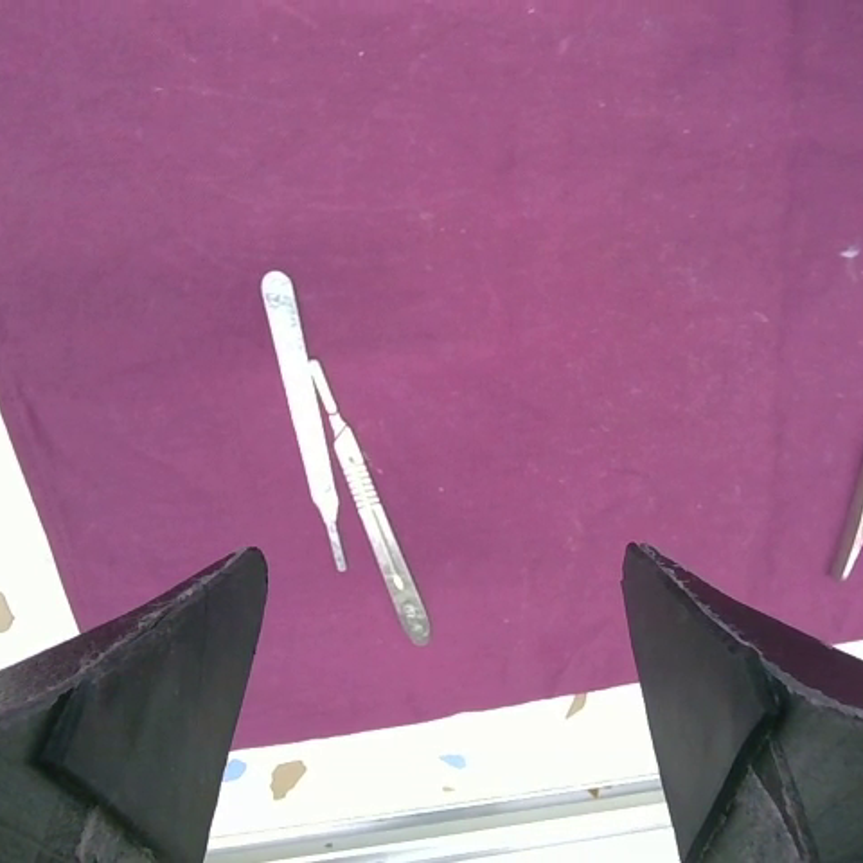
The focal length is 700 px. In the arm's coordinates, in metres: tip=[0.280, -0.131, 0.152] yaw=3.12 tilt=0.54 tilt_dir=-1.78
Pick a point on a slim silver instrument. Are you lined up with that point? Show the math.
Slim silver instrument: pixel (403, 592)
Spot straight below the gripper: (420, 394)
Offset right in the image ≈ -0.009 m
Offset up in the image ≈ -0.088 m
Image right, in the arm's axes = (cos(yaw), sin(yaw)) = (cos(3.12), sin(3.12)) = (-1.000, 0.022)
Image up, in the arm's axes = (-sin(yaw), cos(yaw)) = (-0.022, -1.000)
Move = offset right × image right + offset up × image up = -0.009 × (-1.000, 0.022) + (-0.088) × (-0.022, -1.000) = (0.011, 0.088) m
New position = tip + move = (0.280, -0.131) + (0.011, 0.088) = (0.291, -0.043) m
Distance to move = √(0.011² + 0.088²) = 0.089 m
Lined up (within 0.02 m)? 0.089 ≥ 0.02, so no
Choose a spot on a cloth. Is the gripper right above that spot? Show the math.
Cloth: pixel (610, 250)
Spot straight below the gripper: (420, 394)
Offset right in the image ≈ 0.073 m
Offset up in the image ≈ 0.056 m
Image right, in the arm's axes = (cos(yaw), sin(yaw)) = (cos(3.12), sin(3.12)) = (-1.000, 0.022)
Image up, in the arm's axes = (-sin(yaw), cos(yaw)) = (-0.022, -1.000)
Move = offset right × image right + offset up × image up = 0.073 × (-1.000, 0.022) + 0.056 × (-0.022, -1.000) = (-0.074, -0.054) m
New position = tip + move = (0.280, -0.131) + (-0.074, -0.054) = (0.206, -0.185) m
Distance to move = √((-0.074)² + (-0.054)²) = 0.092 m
Lined up (within 0.02 m)? 0.092 ≥ 0.02, so no
